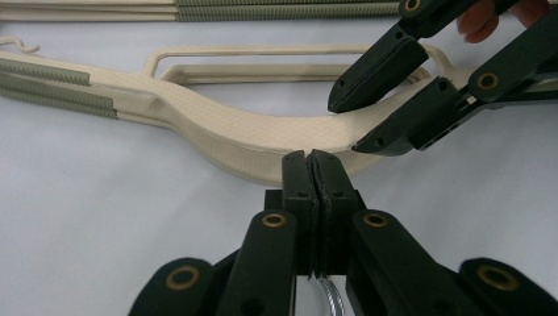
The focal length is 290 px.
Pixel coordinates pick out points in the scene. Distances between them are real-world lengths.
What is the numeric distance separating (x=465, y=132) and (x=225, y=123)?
0.434 feet

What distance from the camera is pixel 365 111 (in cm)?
12.3

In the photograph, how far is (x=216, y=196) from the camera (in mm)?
147

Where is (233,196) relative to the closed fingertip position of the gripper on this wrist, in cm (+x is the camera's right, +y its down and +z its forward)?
(-3.3, 1.2, 3.3)

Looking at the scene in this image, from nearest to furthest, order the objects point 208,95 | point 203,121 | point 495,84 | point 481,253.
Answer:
1. point 495,84
2. point 203,121
3. point 481,253
4. point 208,95

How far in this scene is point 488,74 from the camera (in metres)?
0.085

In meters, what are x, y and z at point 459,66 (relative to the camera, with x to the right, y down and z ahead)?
(0.110, -0.056, 0.173)

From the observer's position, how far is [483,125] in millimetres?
159

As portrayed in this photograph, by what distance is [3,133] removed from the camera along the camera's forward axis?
161mm

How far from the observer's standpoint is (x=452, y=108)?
0.314 ft

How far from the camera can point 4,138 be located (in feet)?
0.524

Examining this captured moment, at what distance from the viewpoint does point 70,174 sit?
152 millimetres

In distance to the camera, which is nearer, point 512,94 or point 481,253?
point 512,94

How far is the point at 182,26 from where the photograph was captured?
187 mm

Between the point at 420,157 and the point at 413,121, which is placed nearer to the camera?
the point at 413,121

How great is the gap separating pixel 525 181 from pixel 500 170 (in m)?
0.013

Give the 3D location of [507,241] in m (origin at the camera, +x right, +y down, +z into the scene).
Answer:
(0.110, 0.040, 0.137)

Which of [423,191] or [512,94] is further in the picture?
[423,191]

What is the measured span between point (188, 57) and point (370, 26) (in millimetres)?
118

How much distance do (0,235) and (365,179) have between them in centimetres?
18.5

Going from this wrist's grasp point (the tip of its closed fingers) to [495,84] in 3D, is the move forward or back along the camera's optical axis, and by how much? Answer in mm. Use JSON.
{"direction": "back", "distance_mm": 29}

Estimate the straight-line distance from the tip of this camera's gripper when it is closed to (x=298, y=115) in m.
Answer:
0.059

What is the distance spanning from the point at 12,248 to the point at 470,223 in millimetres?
225

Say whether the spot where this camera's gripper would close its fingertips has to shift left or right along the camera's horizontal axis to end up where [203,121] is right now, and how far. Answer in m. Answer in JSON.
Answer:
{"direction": "left", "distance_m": 0.039}

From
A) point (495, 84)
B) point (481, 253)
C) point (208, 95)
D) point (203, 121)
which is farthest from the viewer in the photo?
point (208, 95)

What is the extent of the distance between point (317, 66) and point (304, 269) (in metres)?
0.127

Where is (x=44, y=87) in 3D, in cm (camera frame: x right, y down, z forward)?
(-13.0, -3.9, 15.7)
